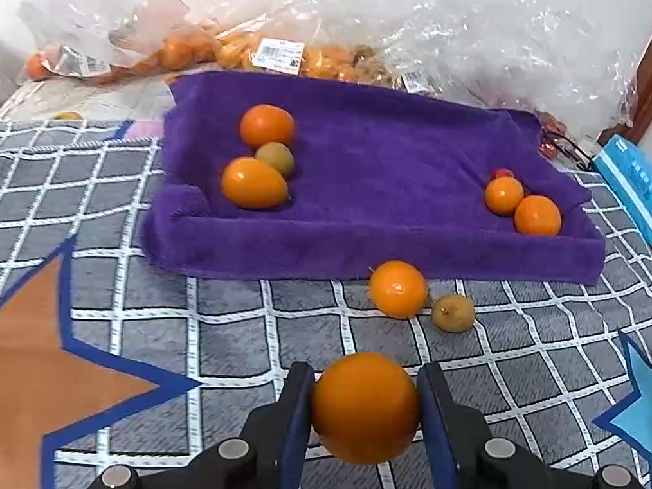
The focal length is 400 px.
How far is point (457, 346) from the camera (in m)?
0.226
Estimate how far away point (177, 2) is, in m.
0.311
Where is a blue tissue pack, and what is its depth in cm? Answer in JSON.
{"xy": [643, 193], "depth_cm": 38.9}
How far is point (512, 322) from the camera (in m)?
0.247
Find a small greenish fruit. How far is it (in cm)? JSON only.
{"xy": [453, 311], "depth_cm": 22.1}
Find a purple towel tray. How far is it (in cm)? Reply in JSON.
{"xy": [371, 251], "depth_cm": 22.4}
